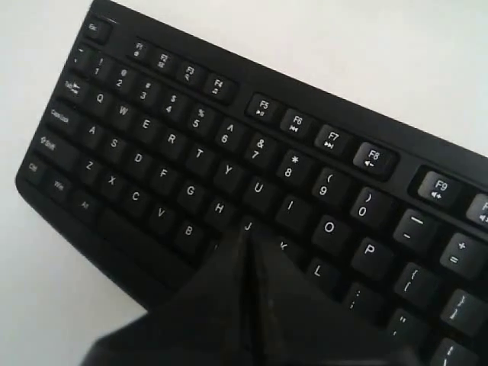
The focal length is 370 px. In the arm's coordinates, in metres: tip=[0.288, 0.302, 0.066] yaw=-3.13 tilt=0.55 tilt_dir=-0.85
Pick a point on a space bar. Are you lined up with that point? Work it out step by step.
Space bar: pixel (153, 257)
Spot straight below the gripper: (291, 246)
Offset right in the image ≈ -0.077 m
Offset up in the image ≈ -0.012 m
Image right, in the arm's axes = (cos(yaw), sin(yaw)) = (cos(-3.13), sin(-3.13)) = (-1.000, -0.012)
Image up, in the arm's axes = (-sin(yaw), cos(yaw)) = (0.012, -1.000)
Move = offset right × image right + offset up × image up = -0.077 × (-1.000, -0.012) + (-0.012) × (0.012, -1.000) = (0.077, 0.013) m
New position = tip + move = (0.288, 0.302) + (0.077, 0.013) = (0.365, 0.315) m
Length of the move = √(0.077² + 0.013²) = 0.078 m
Lined up (within 0.02 m)? 0.078 ≥ 0.02, so no
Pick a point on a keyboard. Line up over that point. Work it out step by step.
Keyboard: pixel (170, 139)
Spot straight below the gripper: (291, 246)
Offset right in the image ≈ -0.069 m
Offset up in the image ≈ 0.053 m
Image right, in the arm's axes = (cos(yaw), sin(yaw)) = (cos(-3.13), sin(-3.13)) = (-1.000, -0.012)
Image up, in the arm's axes = (-sin(yaw), cos(yaw)) = (0.012, -1.000)
Move = offset right × image right + offset up × image up = -0.069 × (-1.000, -0.012) + 0.053 × (0.012, -1.000) = (0.070, -0.052) m
New position = tip + move = (0.288, 0.302) + (0.070, -0.052) = (0.358, 0.250) m
Length of the move = √(0.070² + (-0.052)²) = 0.087 m
Already lined up (within 0.02 m)? 0.087 ≥ 0.02, so no
